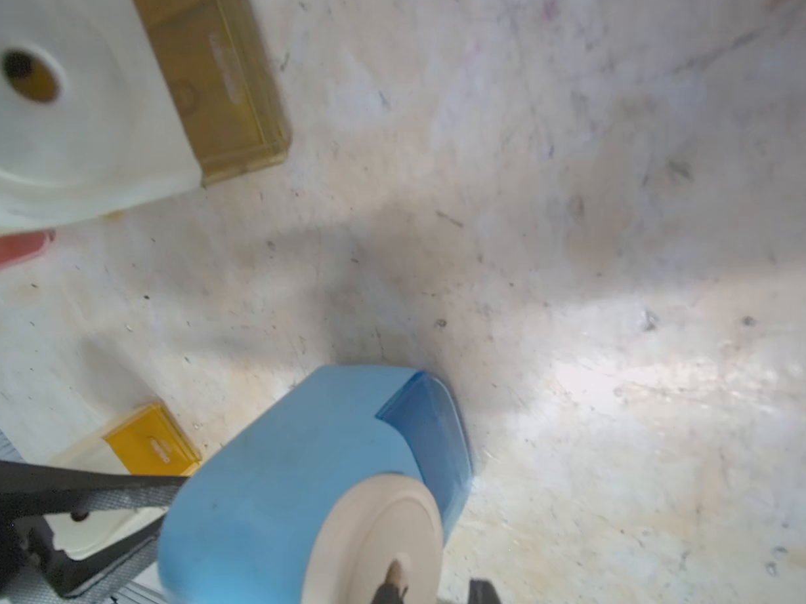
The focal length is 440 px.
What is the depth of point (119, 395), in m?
0.316
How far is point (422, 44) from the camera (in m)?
0.108
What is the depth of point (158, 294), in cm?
22.8
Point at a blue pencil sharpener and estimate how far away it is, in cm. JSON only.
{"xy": [333, 491], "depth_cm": 11.4}
